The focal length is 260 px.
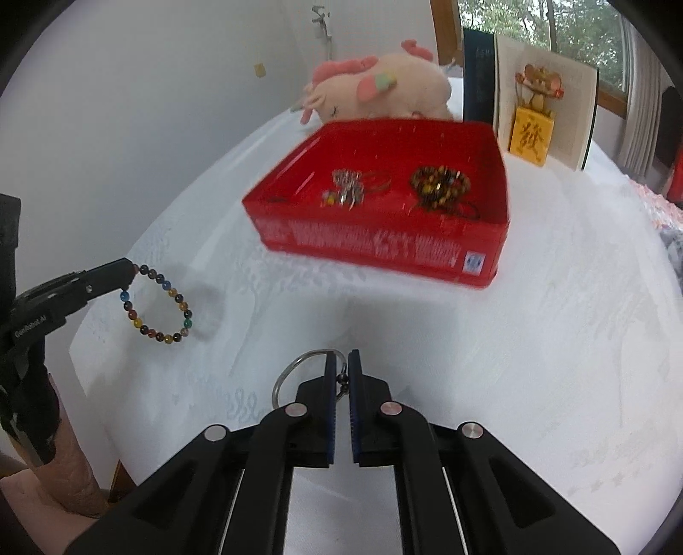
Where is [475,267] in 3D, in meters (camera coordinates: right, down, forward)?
(0.105, -0.019, 0.185)

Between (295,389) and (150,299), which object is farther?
(150,299)

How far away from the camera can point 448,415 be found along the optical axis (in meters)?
0.151

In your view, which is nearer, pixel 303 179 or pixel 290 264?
pixel 290 264

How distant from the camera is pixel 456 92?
569mm

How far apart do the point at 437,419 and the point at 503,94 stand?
16.60 inches

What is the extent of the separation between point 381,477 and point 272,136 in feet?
2.304

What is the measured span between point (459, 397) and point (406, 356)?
51 mm

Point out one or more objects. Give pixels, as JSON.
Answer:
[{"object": "brown bead bracelet", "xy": [440, 182]}, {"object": "thin silver bangle", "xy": [299, 372]}]

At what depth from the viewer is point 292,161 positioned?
302 mm

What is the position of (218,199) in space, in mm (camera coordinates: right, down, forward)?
(-221, -166, 416)

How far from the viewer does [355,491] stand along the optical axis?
0.438 feet

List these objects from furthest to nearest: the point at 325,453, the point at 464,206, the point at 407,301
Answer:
the point at 464,206, the point at 407,301, the point at 325,453

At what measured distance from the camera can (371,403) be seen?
84 millimetres

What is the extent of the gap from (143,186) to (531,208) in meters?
1.287

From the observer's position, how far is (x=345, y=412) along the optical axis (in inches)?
6.67

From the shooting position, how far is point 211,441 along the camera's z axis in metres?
0.061

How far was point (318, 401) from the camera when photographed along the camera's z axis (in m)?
0.086
